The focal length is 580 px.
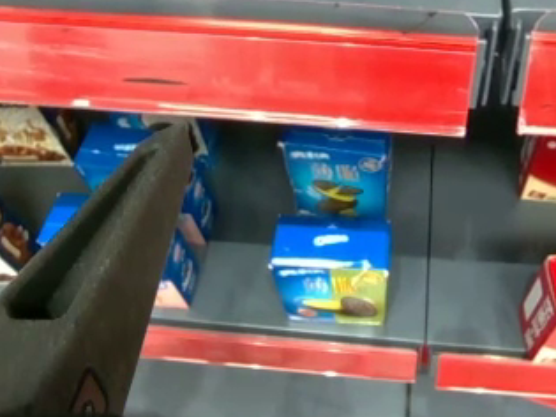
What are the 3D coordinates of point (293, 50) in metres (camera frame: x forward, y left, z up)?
(0.215, -0.007, 0.060)

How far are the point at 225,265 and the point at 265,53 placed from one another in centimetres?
42.7

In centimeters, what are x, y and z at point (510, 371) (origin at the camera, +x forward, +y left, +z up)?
(54.5, -22.8, -16.0)

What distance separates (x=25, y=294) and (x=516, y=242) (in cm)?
57.6

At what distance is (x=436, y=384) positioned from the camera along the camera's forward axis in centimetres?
57.8

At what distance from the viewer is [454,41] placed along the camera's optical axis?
19.7cm

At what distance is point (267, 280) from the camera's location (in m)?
0.611

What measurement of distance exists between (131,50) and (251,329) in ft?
1.318

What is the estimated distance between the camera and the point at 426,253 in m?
0.601

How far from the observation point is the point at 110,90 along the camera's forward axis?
9.78 inches

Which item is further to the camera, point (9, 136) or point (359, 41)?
point (9, 136)

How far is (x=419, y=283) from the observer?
58.8 cm

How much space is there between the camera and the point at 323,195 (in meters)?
0.587

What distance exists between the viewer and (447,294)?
0.578m

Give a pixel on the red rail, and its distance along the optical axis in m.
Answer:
(166, 50), 0.229 m

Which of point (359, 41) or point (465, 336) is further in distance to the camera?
point (465, 336)

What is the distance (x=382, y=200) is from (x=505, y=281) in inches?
6.04

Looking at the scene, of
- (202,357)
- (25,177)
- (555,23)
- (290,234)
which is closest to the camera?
(555,23)
